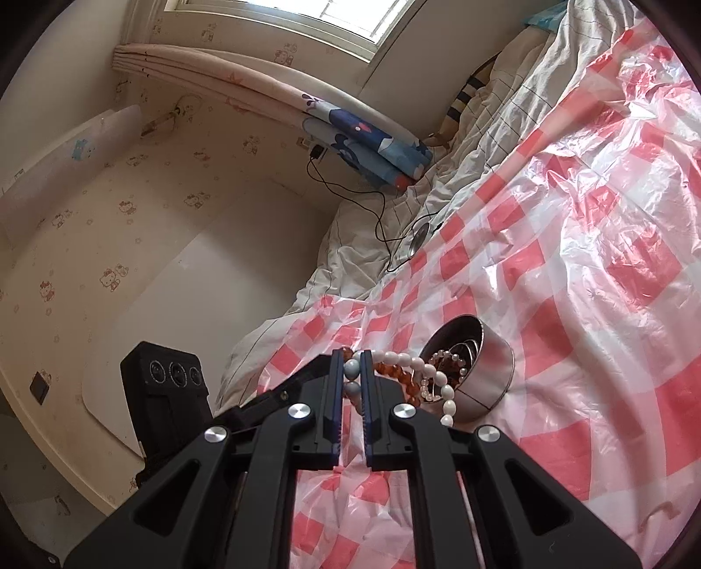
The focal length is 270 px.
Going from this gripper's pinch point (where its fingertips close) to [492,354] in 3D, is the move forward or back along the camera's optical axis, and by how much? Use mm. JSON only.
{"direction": "forward", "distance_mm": 73}

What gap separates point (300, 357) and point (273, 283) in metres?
0.490

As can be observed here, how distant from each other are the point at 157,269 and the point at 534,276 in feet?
3.447

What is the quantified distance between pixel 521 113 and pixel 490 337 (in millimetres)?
517

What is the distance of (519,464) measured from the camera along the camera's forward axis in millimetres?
49

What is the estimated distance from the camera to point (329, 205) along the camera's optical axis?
125.9cm

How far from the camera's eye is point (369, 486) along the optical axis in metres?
0.269

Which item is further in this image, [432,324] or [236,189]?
[236,189]

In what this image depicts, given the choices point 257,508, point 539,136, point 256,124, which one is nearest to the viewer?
point 257,508

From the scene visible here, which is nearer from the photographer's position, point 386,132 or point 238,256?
point 386,132

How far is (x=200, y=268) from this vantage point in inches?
34.62

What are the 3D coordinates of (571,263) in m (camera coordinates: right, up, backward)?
(0.194, 0.027, -0.178)

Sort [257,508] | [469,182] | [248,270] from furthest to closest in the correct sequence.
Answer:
[248,270], [469,182], [257,508]

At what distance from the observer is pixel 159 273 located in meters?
0.784

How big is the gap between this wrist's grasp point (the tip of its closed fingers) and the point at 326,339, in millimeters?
489

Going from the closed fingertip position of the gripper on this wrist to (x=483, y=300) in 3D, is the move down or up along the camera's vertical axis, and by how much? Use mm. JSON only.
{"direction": "up", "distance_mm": 28}

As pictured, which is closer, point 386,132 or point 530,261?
point 530,261

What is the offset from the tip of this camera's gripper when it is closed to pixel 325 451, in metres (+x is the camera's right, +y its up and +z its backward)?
(-0.008, -0.005, 0.067)

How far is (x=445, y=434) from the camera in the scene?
0.065 m

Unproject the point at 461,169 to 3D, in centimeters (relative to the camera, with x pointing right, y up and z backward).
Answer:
(27.8, 31.7, -59.6)

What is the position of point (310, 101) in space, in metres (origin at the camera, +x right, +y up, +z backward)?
(-0.139, 0.653, -0.736)

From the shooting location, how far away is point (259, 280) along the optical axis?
971 millimetres

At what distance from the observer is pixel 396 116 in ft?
2.745

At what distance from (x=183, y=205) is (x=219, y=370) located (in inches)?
28.61

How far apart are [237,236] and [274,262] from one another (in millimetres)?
199

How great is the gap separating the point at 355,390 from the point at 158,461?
12.2 centimetres

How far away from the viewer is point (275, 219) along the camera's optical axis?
1150 millimetres
